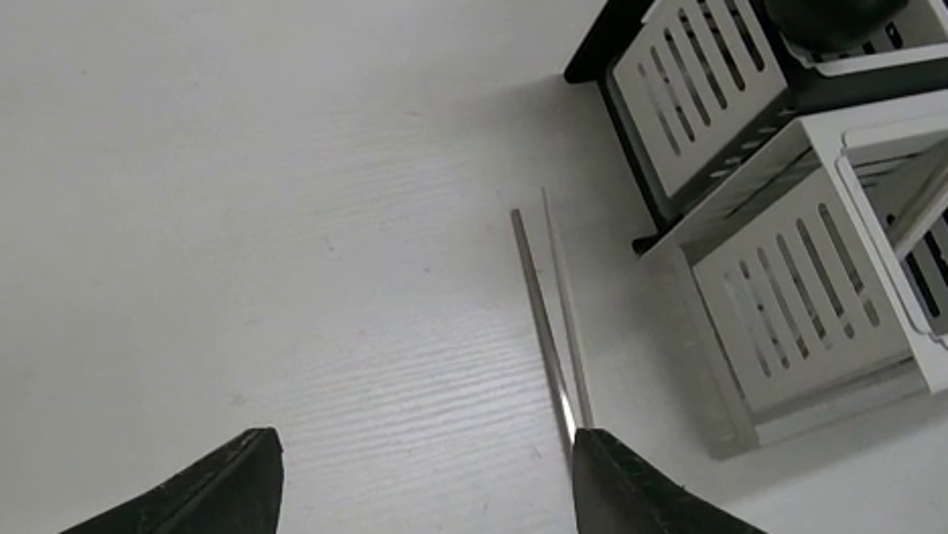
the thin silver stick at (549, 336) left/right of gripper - right
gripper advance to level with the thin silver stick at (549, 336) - 6 inches
